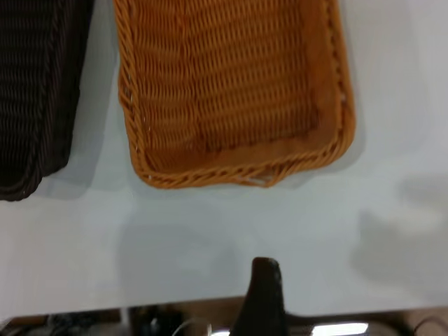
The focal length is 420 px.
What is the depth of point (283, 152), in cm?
36.6
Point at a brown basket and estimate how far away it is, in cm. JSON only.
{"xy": [231, 91], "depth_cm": 44.9}
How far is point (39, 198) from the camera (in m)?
0.538
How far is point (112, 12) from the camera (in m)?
0.512
